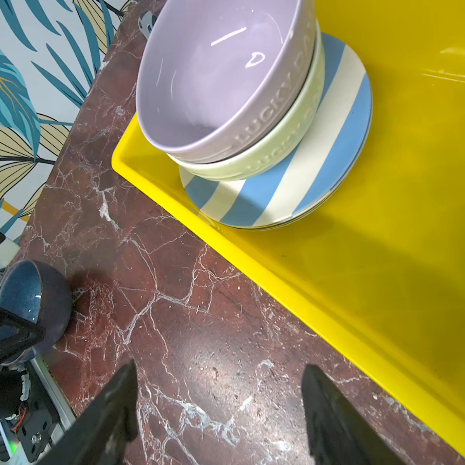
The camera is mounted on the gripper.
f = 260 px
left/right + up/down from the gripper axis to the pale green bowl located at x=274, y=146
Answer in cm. 4.5 centimetres right and 5.0 centimetres up
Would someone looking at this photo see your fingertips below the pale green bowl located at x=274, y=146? Yes
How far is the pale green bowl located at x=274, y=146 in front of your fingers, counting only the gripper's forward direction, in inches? ~5.4 inches
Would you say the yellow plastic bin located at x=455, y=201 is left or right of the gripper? Right
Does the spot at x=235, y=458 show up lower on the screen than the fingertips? Yes
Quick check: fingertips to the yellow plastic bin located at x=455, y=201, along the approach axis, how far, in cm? ~13.5 centimetres
